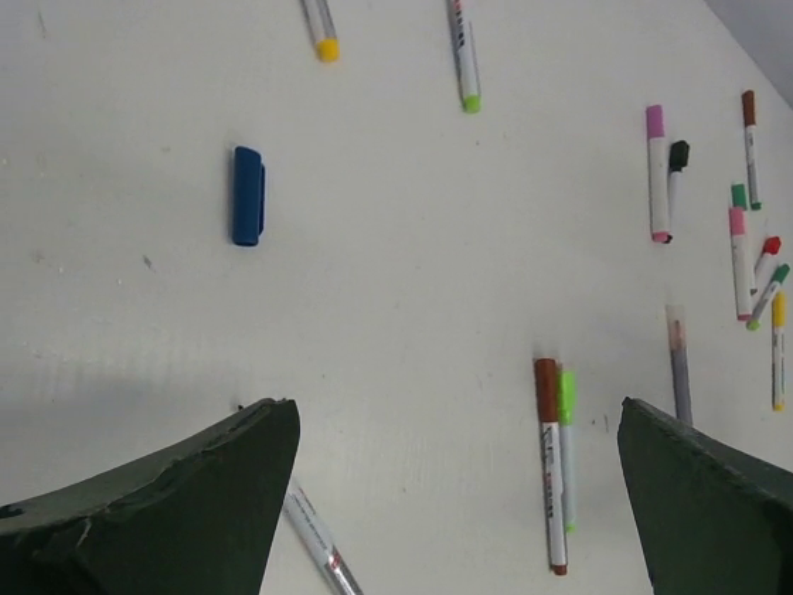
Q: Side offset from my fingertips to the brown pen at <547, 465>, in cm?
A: 6.0 centimeters right
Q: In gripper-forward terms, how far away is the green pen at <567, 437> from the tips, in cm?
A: 10.9 centimeters
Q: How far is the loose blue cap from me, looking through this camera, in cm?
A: 24.0 centimeters
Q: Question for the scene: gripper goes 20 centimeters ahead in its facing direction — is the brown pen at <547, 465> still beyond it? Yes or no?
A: no
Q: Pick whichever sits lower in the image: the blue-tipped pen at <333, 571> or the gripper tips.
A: the blue-tipped pen at <333, 571>
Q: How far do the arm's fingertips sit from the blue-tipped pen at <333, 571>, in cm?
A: 15.3 centimeters
